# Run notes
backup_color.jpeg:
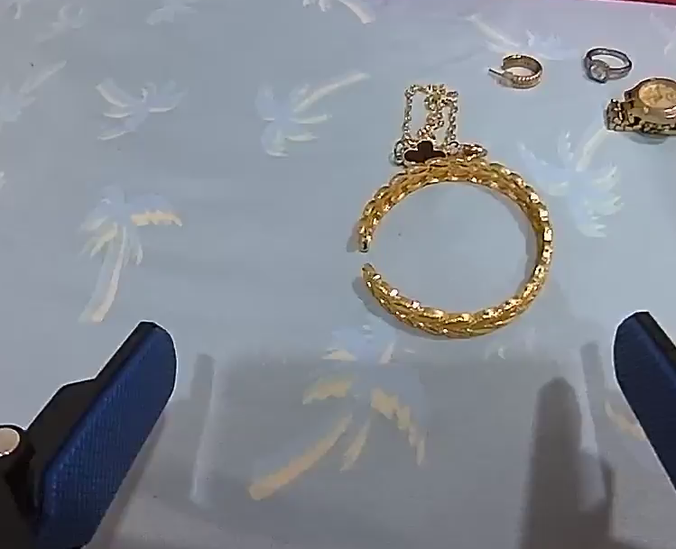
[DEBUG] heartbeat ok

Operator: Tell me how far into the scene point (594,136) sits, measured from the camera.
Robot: Around 175 millimetres.
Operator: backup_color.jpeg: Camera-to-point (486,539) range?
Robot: The depth is 114 millimetres.
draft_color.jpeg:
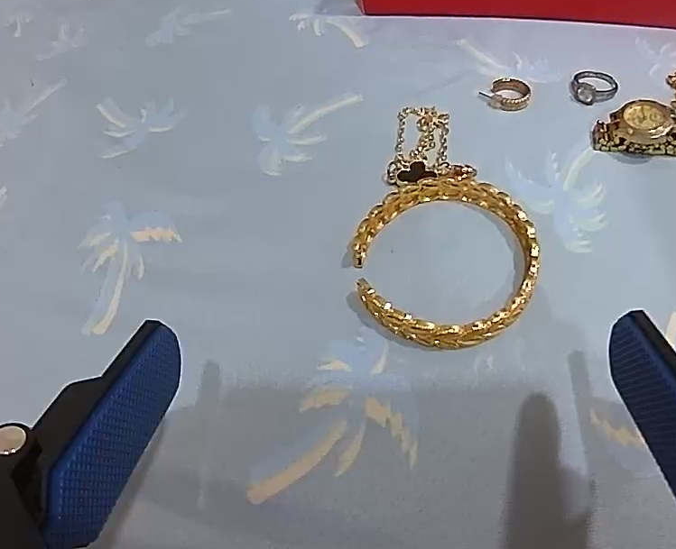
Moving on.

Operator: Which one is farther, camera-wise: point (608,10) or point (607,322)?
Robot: My answer is point (608,10).
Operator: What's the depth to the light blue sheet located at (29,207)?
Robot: Approximately 208 millimetres.
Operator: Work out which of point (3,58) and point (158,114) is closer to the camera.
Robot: Closer: point (158,114)
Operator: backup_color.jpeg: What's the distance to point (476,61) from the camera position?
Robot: About 207 millimetres.
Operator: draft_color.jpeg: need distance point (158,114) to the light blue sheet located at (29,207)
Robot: Around 73 millimetres.
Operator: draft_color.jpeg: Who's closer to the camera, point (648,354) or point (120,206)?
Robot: Point (648,354) is in front.
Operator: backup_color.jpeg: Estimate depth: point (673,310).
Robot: The camera is 134 millimetres from point (673,310).
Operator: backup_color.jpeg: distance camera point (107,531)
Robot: 127 millimetres.
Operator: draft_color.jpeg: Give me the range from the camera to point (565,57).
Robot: I'd say 221 millimetres.
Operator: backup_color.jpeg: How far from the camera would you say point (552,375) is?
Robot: 132 millimetres.
